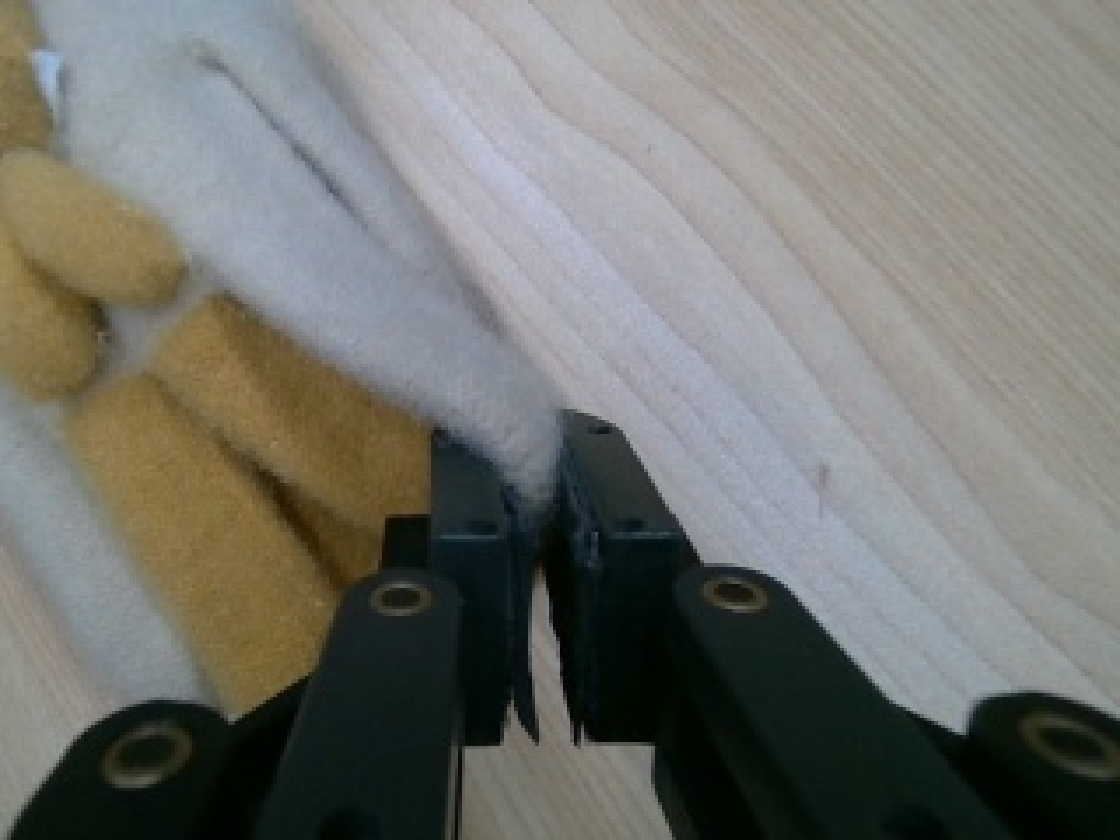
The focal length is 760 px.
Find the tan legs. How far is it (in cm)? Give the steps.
Pixel: (222, 491)
Opposite edges: (147, 574), (367, 395)
Apparent size = √((367 − 147)² + (574 − 395)²) = 284 px
True size ≈ 3.6 cm
Depth = focal length × true size / apparent size = 760 × 3.6 / 284 = 9.6 cm
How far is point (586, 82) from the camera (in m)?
0.168
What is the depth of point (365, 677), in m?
0.059
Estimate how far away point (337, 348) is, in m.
0.094
